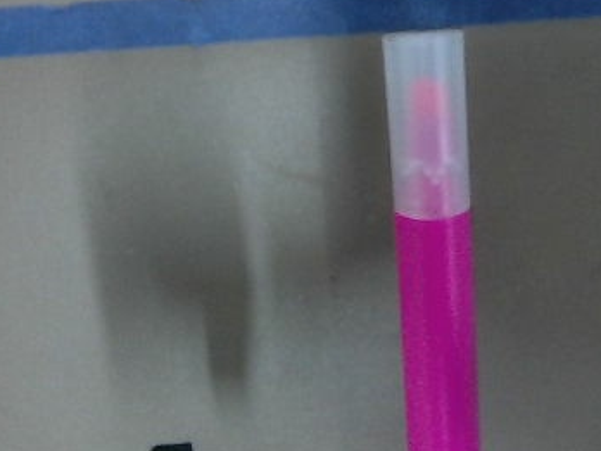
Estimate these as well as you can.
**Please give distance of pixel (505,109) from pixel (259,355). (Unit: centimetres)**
7.5 cm

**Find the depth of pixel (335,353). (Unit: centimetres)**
17.7 cm

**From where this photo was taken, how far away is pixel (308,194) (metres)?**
0.168 m

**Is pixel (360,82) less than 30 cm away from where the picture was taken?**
yes

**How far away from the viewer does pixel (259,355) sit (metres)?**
0.179 m

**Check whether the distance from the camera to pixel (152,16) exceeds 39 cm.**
no

